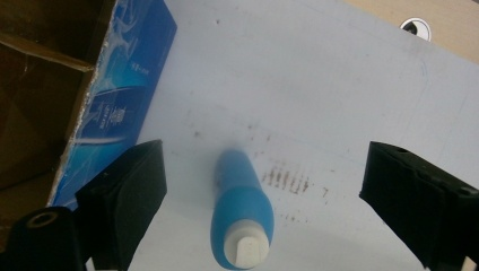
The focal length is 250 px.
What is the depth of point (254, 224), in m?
0.181
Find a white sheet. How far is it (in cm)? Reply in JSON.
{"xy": [339, 96], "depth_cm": 36.2}
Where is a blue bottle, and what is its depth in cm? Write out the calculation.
Position in the image: (243, 208)
Edge pixels: (215, 208), (273, 212)
Span in the image = √((273 - 215)² + (212 - 208)²) = 58 px
True span ≈ 4.8 cm
Distance = focal length · true span / span in the image = 250 · 4.8 / 58 = 20.7 cm
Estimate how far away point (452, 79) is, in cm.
37.3
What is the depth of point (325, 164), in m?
0.374
